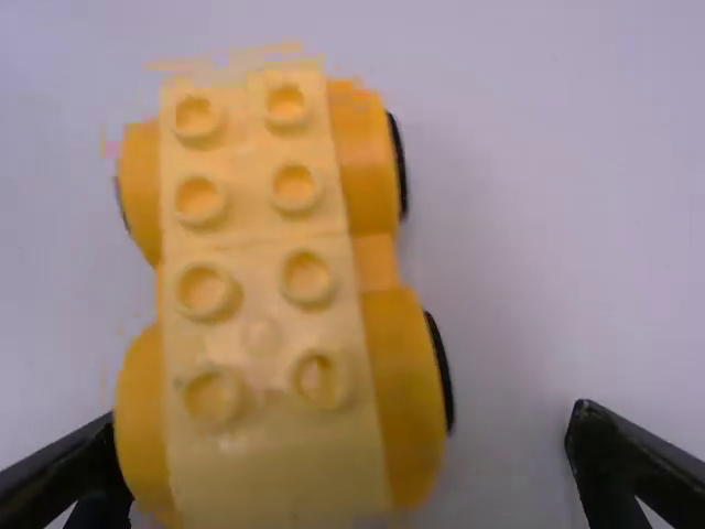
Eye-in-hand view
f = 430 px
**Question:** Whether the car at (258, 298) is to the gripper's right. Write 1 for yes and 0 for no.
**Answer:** 0

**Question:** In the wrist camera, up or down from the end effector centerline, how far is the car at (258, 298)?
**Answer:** Moving 4.0 cm up aligns it.

